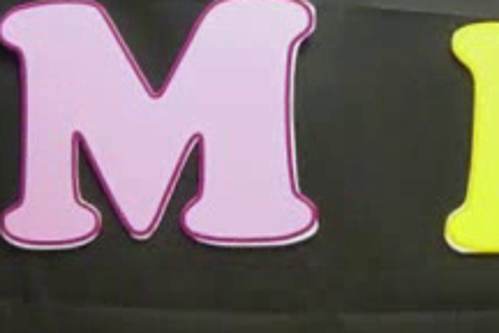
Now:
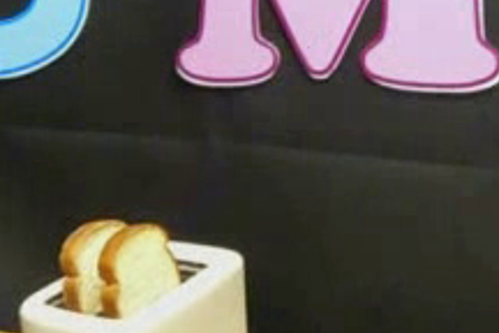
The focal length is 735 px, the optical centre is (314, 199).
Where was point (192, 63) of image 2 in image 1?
[16, 227]
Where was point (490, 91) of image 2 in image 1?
[307, 241]
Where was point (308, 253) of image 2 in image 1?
out of view
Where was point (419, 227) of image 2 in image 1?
out of view
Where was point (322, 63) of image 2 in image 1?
[143, 223]
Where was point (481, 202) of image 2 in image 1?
out of view
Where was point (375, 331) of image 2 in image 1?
out of view
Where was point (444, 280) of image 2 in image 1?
out of view
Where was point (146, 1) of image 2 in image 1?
out of view
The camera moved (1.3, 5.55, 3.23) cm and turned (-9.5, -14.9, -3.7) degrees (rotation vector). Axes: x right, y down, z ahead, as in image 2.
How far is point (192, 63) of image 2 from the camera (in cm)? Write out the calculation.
Match in image 1: (16, 227)
Lens distortion: too large to triangulate
Estimated depth ≈ 86.3 cm
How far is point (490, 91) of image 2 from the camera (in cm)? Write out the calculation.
Match in image 1: (307, 241)
Lens distortion: too large to triangulate
Estimated depth ≈ 82.4 cm
